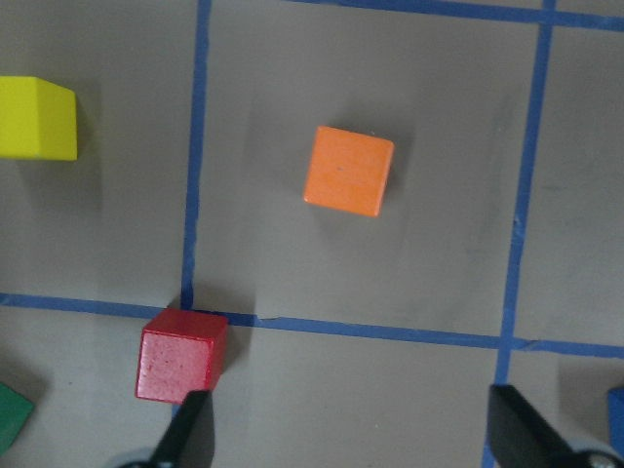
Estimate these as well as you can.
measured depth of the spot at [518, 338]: 0.35 m
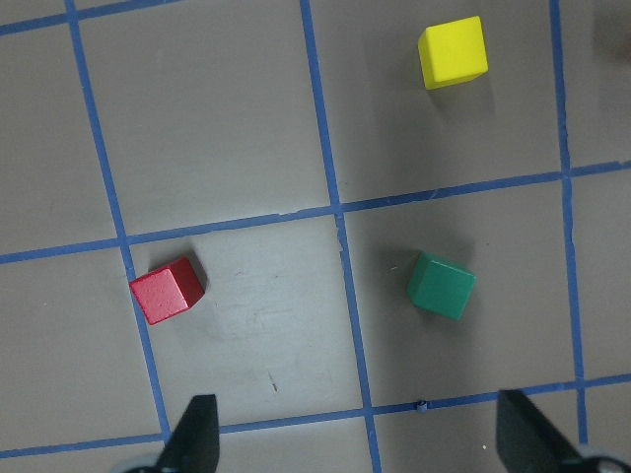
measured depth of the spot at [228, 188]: 0.49 m
